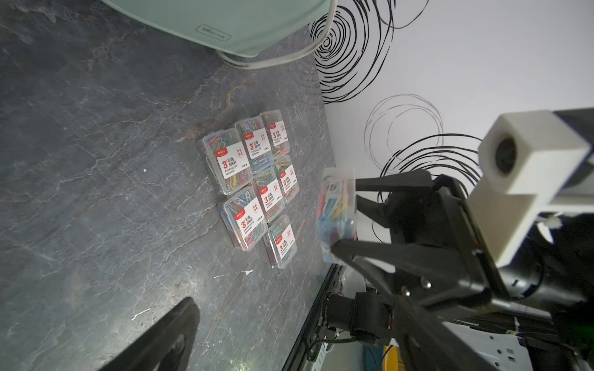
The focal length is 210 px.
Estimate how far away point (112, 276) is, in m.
0.17
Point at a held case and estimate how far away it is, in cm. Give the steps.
Location: (336, 206)
Endpoints: (317, 215), (355, 215)
Apparent size = 355 − 317 = 38 px
Physical size ≈ 2.7 cm
Depth = focal length × physical size ÷ apparent size = 210 × 2.7 ÷ 38 = 14.9 cm
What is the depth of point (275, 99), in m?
0.38
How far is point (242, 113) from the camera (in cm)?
31.1
